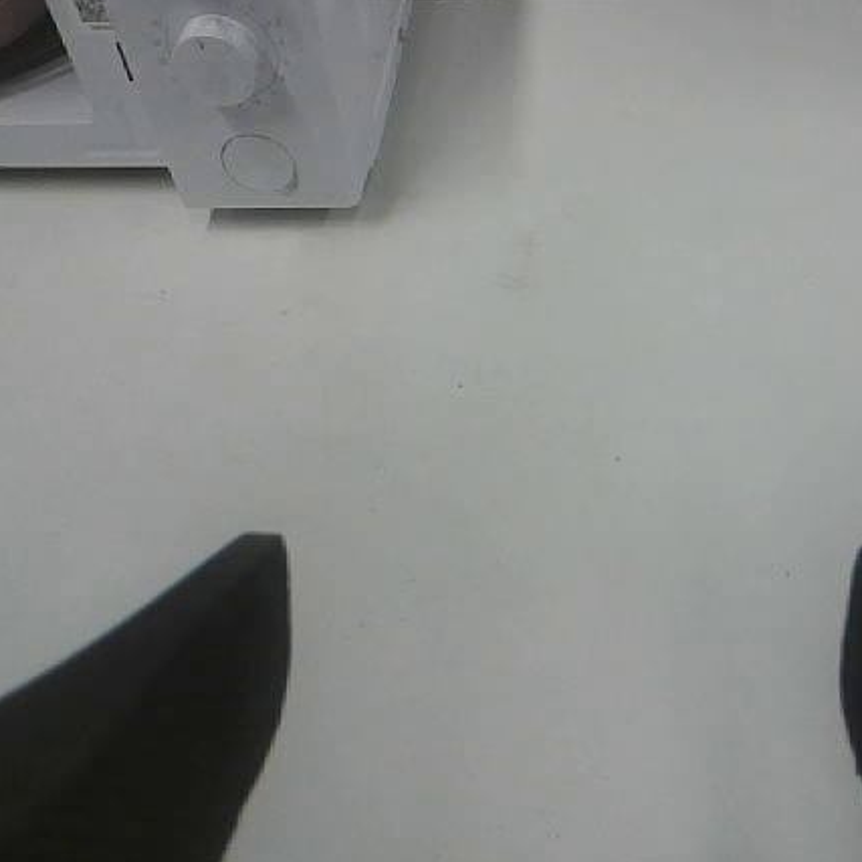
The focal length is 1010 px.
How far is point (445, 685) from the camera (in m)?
0.353
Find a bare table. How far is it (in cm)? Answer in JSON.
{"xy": [739, 348], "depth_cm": 45.9}
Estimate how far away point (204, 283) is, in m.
0.494
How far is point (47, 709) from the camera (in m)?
0.077
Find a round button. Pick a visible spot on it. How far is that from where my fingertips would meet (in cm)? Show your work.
Where the fingertips would meet: at (579, 611), depth ≈ 12.0 cm
Round button: at (257, 162), depth ≈ 49.3 cm
Ahead = object depth - fingertip depth = 49.3 - 12.0 = 37.3 cm
Right of the fingertips ≈ -15.6 cm
Down from the fingertips ≈ -12.2 cm
Total distance = sqrt(ahead^2 + right^2 + down^2) = sqrt(37.3^2 + (-15.6)^2 + (-12.2)^2) = 42.2 cm
